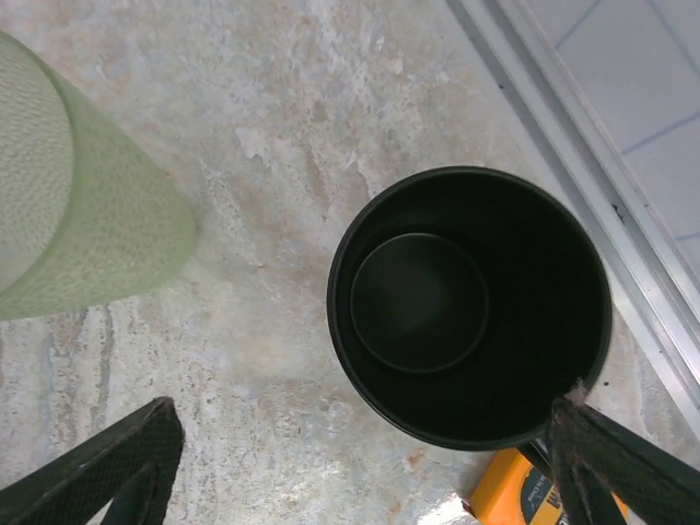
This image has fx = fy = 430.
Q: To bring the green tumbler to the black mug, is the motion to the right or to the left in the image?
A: right
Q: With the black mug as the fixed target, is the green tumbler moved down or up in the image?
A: down
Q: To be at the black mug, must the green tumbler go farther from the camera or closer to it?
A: farther
